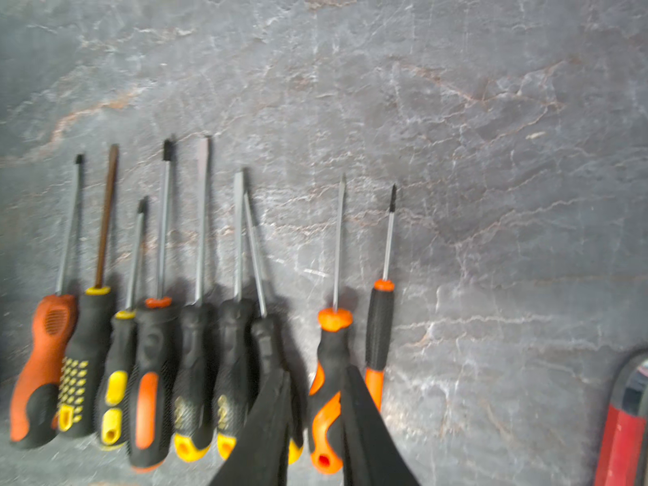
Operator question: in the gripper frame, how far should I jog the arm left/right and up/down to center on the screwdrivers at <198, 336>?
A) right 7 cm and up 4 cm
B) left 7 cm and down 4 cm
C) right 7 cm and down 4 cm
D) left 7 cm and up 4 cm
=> B
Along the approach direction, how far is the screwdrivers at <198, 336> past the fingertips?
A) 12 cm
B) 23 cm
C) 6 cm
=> C
